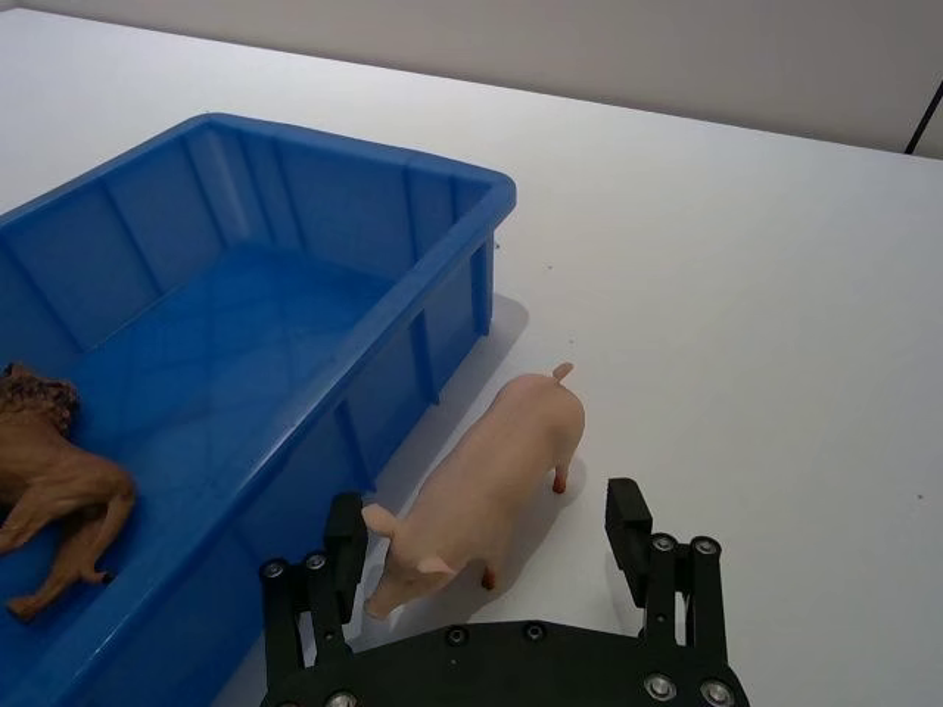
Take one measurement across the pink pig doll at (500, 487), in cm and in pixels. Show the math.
True size ≈ 8.9 cm
Opposite edges: (367, 605), (583, 414)
Size in pixels = sqrt((583 - 367)^2 + (605 - 414)^2) = 288 px
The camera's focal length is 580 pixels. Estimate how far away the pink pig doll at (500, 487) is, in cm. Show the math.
Depth = focal length * true size / size in pixels = 580 * 8.9 / 288 = 17.9 cm
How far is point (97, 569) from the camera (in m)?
0.196
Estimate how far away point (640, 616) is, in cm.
18.8
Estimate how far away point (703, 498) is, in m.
0.217
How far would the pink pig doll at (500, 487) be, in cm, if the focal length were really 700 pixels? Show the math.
Depth = focal length * true size / size in pixels = 700 * 8.9 / 288 = 21.6 cm
